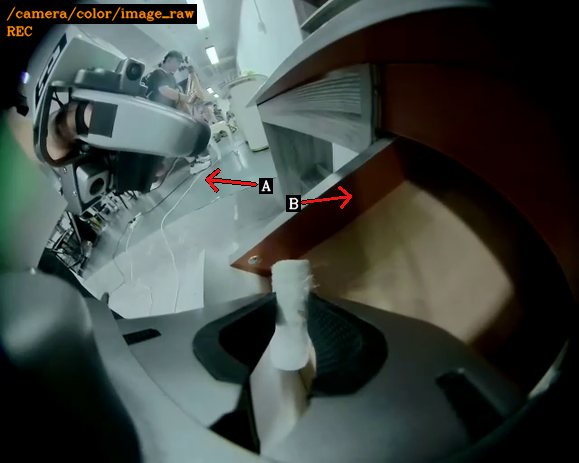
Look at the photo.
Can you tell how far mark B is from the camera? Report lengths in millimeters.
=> 106 millimetres
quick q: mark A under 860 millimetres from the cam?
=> no
